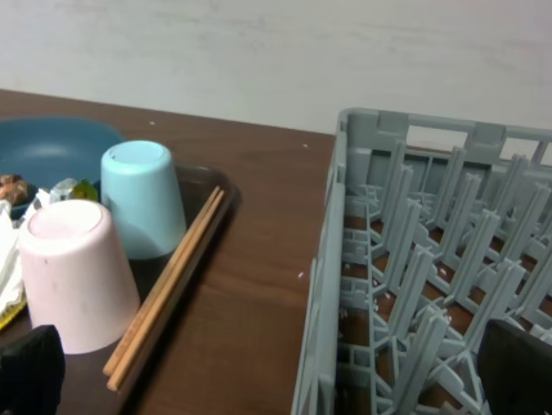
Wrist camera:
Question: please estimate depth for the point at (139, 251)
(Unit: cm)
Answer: 35.2 centimetres

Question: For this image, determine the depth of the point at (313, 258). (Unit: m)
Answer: 0.381 metres

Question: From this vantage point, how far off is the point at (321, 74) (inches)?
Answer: 22.4 inches

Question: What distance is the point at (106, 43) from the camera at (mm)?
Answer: 607 millimetres

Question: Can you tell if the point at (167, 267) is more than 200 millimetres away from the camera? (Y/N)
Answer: Y

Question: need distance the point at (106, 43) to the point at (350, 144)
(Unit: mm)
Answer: 417 millimetres

